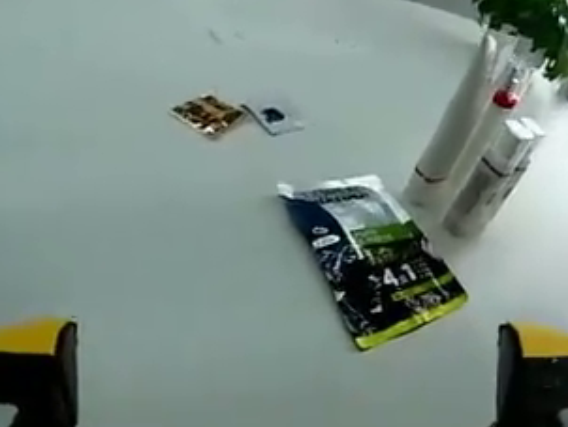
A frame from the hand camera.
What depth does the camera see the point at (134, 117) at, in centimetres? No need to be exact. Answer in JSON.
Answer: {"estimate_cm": 37}
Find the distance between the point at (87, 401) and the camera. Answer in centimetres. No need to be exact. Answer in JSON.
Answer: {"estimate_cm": 19}
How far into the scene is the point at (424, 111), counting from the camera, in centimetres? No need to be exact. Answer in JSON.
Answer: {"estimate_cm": 56}
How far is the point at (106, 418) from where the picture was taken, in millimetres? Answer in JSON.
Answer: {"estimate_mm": 182}
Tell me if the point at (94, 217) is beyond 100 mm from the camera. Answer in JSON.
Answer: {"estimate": true}
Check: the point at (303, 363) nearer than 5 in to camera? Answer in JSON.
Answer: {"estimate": false}
